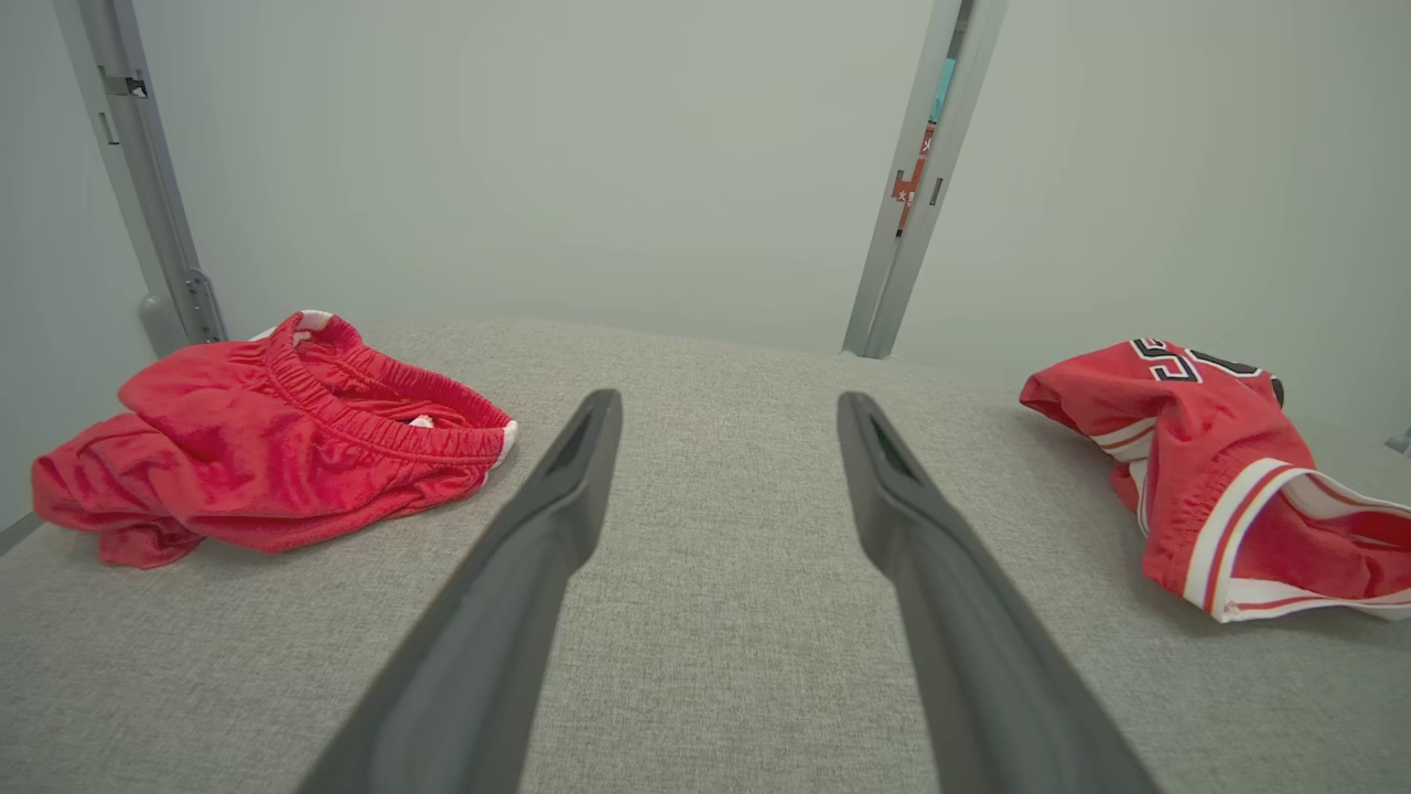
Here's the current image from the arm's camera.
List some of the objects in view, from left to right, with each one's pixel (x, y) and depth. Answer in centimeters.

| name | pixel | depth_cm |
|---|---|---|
| red sports jersey | [302, 432] | 24.4 |
| red sports jersey | [1234, 511] | 24.3 |

